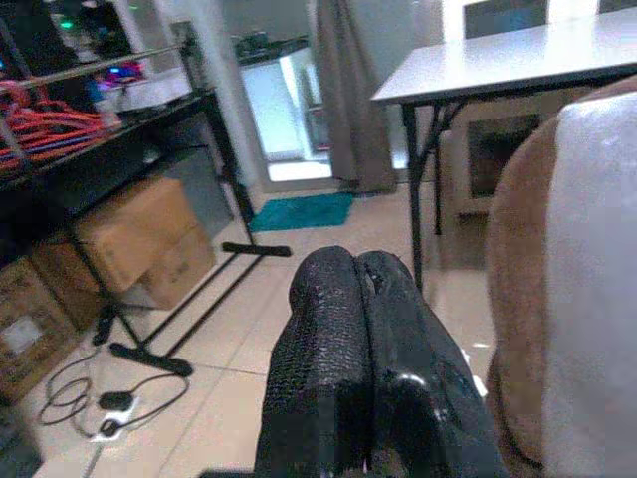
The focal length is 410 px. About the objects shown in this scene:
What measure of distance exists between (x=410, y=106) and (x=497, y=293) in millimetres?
519

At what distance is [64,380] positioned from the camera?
4.273 feet

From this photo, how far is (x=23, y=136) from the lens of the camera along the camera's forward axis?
98.0 cm

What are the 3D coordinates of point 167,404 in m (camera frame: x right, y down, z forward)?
(-0.438, 0.469, 1.137)

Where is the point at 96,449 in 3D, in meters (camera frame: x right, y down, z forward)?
(-0.599, 0.558, 1.066)

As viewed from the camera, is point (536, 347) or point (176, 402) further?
point (176, 402)

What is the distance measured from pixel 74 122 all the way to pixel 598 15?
1.379 metres

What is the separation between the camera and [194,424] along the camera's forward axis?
106.7 centimetres

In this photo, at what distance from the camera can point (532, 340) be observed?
41.9 centimetres

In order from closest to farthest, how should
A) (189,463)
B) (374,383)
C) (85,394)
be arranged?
(374,383) → (189,463) → (85,394)

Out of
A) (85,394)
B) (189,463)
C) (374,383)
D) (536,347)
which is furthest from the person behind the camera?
(85,394)

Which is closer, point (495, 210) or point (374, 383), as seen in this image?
point (374, 383)

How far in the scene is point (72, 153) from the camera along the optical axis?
3.689 ft

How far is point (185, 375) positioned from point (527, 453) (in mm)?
998

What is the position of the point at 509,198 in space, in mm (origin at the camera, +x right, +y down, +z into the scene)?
(222, -46, 493)

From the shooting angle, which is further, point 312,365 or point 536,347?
point 536,347

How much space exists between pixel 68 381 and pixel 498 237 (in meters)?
1.385

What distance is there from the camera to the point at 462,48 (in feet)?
3.575

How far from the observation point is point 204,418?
1.075 m

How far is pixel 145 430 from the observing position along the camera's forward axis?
1.082 m

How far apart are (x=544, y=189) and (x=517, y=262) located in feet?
0.335

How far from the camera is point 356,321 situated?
0.067m

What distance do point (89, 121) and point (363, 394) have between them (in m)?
1.162
